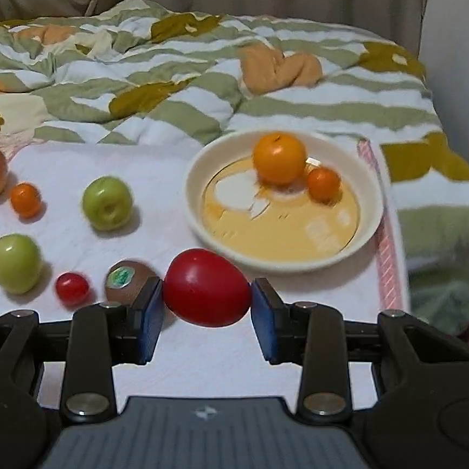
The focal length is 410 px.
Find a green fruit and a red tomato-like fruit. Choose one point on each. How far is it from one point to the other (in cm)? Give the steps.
Green fruit: at (13, 257), depth ≈ 32.5 cm
Red tomato-like fruit: at (206, 291), depth ≈ 13.3 cm
Difference across the image ≈ 17.0 cm
Depth difference = 32.5 - 13.3 = 19.2 cm
Distance = √(difference across the image² + depth difference²) = √(17.0² + 19.2²) = 25.6 cm
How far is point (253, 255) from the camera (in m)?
0.367
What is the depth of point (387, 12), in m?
1.325
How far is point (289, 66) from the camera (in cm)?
97.6
